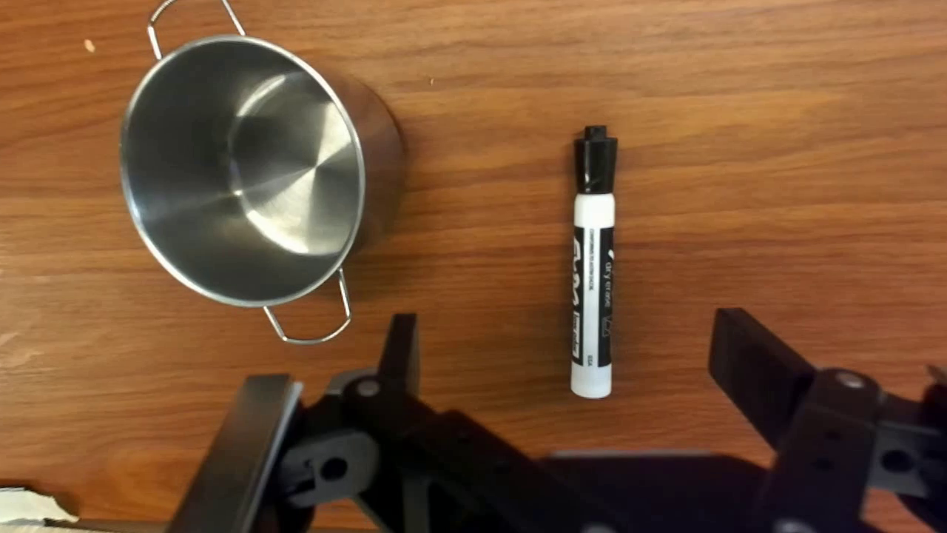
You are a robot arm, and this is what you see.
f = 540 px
farther from lens, the marker at [594, 281] or the silver pot at [379, 158]:
the marker
the marker at [594, 281] to the silver pot at [379, 158] dist:
5 inches
